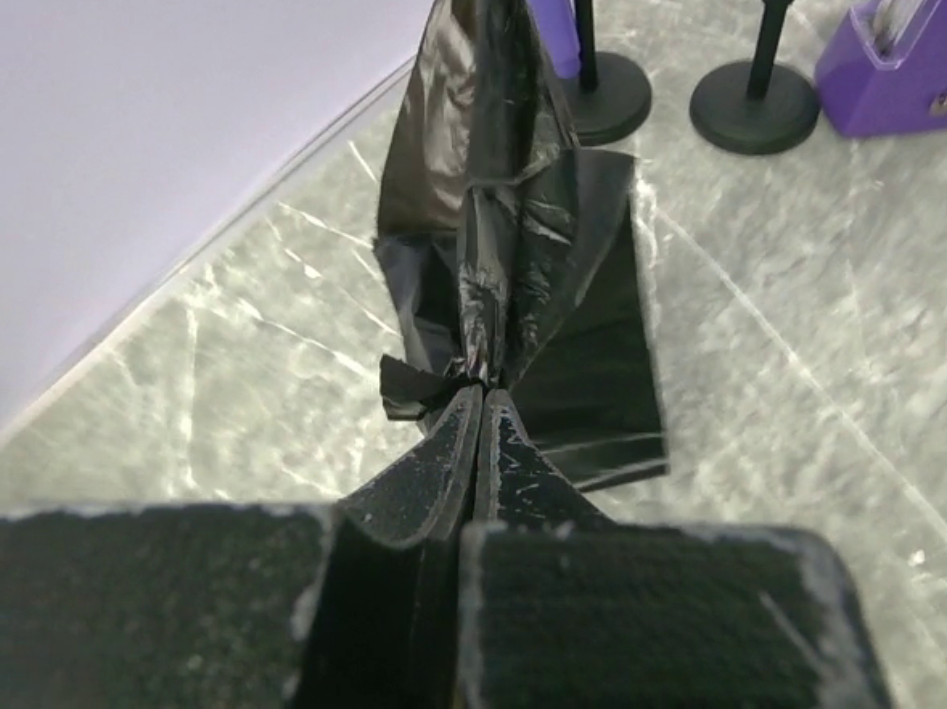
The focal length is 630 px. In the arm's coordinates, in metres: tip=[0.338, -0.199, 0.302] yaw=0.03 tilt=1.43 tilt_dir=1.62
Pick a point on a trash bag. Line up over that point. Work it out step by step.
Trash bag: at (505, 246)
Spot straight below the gripper: (574, 594)
Error right in the picture ≈ 0.004 m
Error up in the picture ≈ 0.044 m
Picture right, in the arm's axes = (cos(yaw), sin(yaw)) = (cos(0.03), sin(0.03)) = (1.000, 0.030)
Picture up, in the arm's axes = (-sin(yaw), cos(yaw)) = (-0.030, 1.000)
Move = error right · picture right + error up · picture up = 0.004 · (1.000, 0.030) + 0.044 · (-0.030, 1.000) = (0.003, 0.044) m
New position = tip + move = (0.338, -0.199) + (0.003, 0.044) = (0.341, -0.155) m
Distance to move = √(0.003² + 0.044²) = 0.044 m
Lined up already (within 0.02 m)? 0.044 ≥ 0.02, so no
